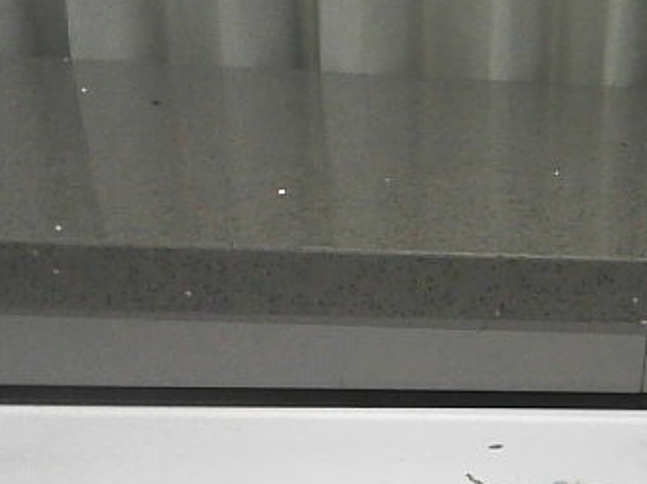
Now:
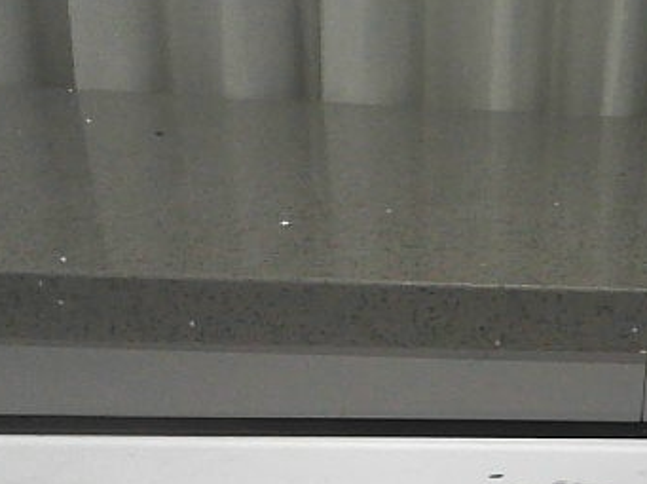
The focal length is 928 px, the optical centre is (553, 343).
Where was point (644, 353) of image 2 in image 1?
[644, 324]
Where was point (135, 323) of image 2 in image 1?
[132, 293]
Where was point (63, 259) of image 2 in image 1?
[59, 227]
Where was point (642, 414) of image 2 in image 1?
[642, 385]
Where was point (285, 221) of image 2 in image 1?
[282, 190]
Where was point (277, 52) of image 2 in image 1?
[275, 20]
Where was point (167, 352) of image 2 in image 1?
[165, 322]
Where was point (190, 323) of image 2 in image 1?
[187, 293]
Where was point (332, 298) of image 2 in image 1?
[330, 268]
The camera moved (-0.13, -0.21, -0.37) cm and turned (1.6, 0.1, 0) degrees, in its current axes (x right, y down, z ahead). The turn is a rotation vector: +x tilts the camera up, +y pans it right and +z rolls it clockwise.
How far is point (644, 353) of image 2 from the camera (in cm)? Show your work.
Same point in image 1: (644, 324)
Lens distortion: small
Without the rotation = (644, 324) rotated by (-1.6, -0.1, 0) degrees = (642, 350)
Disparity in y = 350 - 353 = -3 px, too small to triangulate
Depth ~ 54.1 cm
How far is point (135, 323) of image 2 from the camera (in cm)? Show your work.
Same point in image 1: (132, 293)
Lens distortion: small
Without the rotation = (132, 293) rotated by (-1.6, -0.1, 0) degrees = (131, 319)
Disparity in x = 131 - 135 = -4 px, too small to triangulate
Depth ~ 51.1 cm
